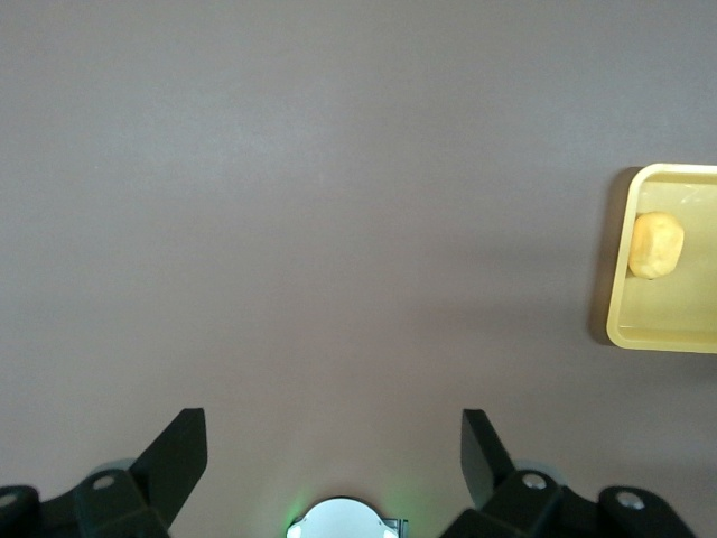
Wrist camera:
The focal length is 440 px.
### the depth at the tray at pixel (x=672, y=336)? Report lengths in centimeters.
62.3 centimeters

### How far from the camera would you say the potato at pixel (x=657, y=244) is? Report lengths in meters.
0.571 meters

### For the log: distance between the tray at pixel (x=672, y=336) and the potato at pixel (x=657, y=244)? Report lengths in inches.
6.0 inches

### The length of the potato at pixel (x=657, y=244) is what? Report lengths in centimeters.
9.1 centimeters

